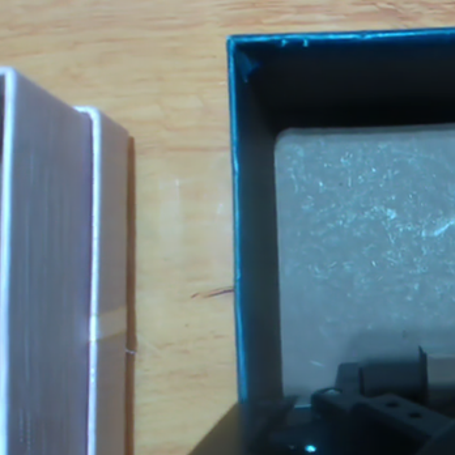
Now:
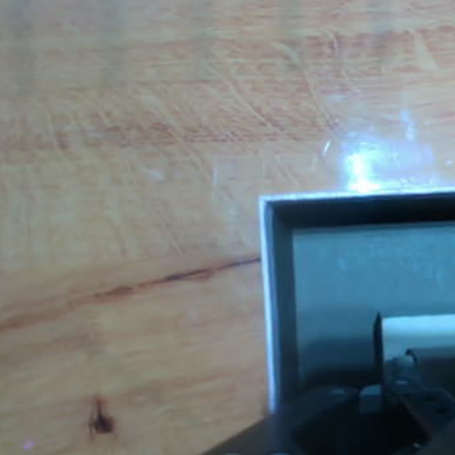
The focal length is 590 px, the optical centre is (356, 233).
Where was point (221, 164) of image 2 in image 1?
out of view
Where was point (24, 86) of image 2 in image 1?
out of view
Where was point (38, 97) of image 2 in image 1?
out of view
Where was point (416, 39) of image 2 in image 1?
out of view
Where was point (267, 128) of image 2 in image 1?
out of view
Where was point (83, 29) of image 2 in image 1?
out of view
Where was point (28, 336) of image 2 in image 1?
out of view
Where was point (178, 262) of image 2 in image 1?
out of view
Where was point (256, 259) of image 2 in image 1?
out of view
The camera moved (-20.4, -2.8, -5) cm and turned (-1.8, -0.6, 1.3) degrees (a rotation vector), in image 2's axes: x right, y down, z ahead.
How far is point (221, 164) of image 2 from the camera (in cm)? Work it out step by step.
In image 1: out of view, so can't triangulate
Estimated depth ~ 29.5 cm
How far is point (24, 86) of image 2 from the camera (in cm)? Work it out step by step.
In image 1: out of view, so can't triangulate
Estimated depth ~ 29.5 cm
